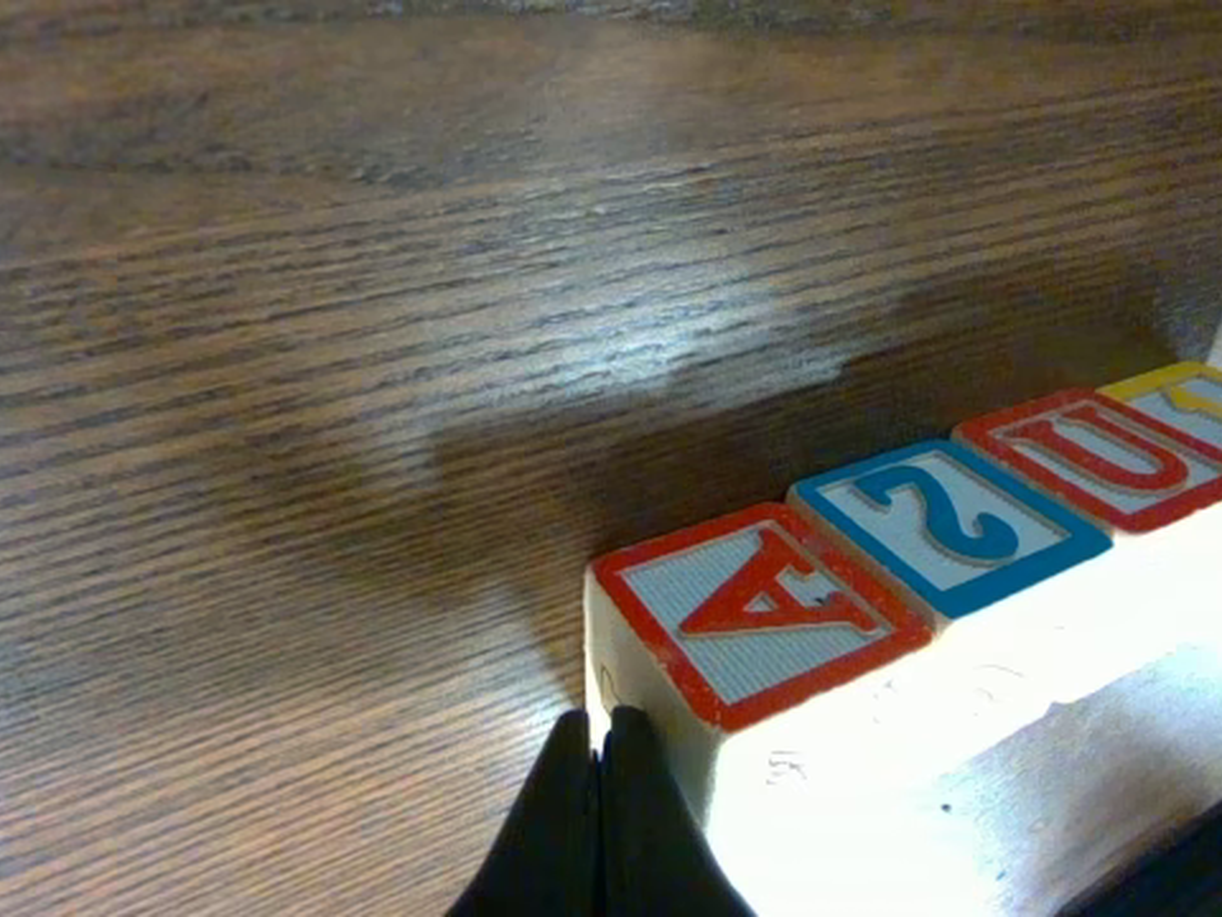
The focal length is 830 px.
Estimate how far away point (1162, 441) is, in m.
0.119
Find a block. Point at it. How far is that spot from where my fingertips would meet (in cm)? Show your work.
Where the fingertips would meet: at (600, 752), depth ≈ 9.5 cm
Block: at (744, 632), depth ≈ 8.9 cm
Ahead = object depth - fingertip depth = 8.9 - 9.5 = -0.6 cm
Right of the fingertips ≈ 1.6 cm
Down from the fingertips ≈ -1.5 cm
Distance = √(ahead² + right² + down²) = √((-0.6)² + 1.6² + (-1.5)²) = 2.3 cm
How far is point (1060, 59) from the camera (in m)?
0.098
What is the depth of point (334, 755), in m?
0.099
